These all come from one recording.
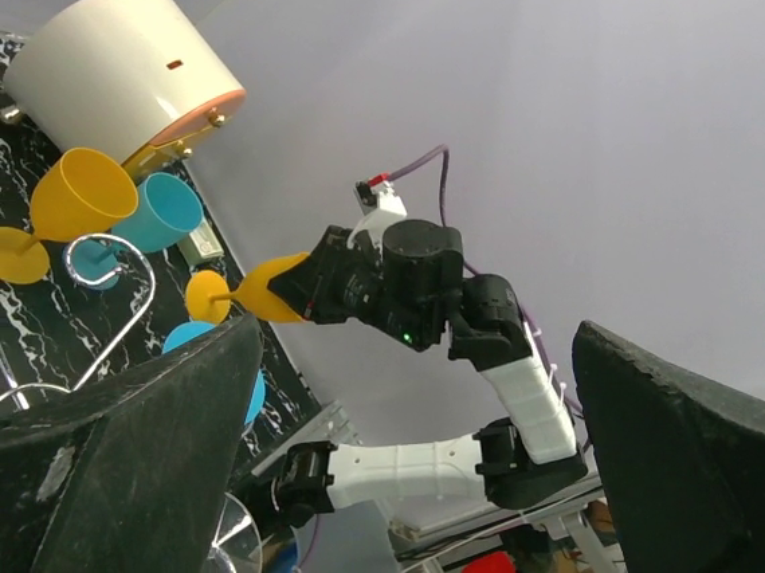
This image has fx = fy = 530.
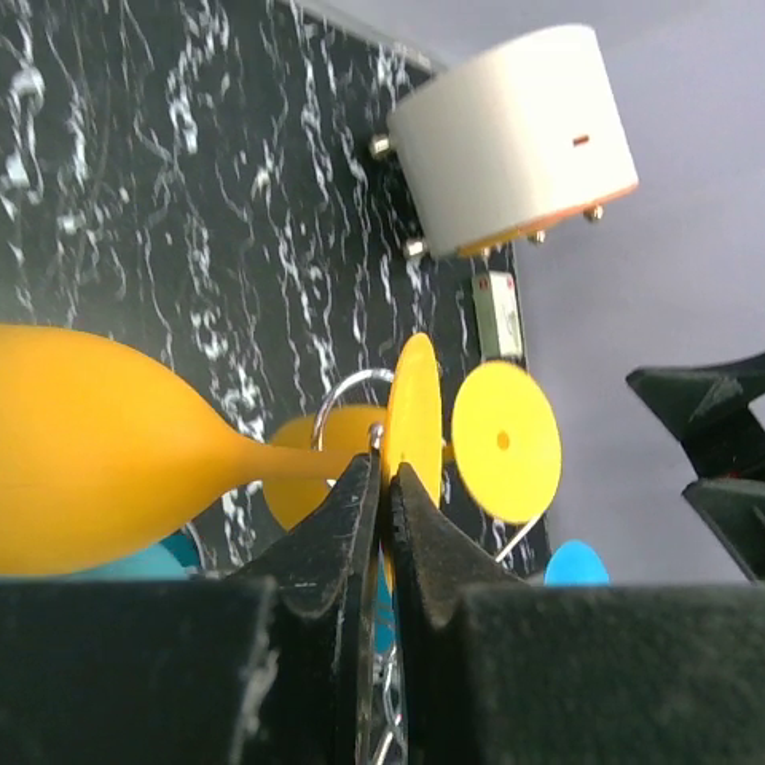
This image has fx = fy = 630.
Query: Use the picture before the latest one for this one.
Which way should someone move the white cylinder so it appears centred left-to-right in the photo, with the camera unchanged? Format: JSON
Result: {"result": "right"}
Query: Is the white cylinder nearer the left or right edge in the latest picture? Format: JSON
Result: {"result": "right"}
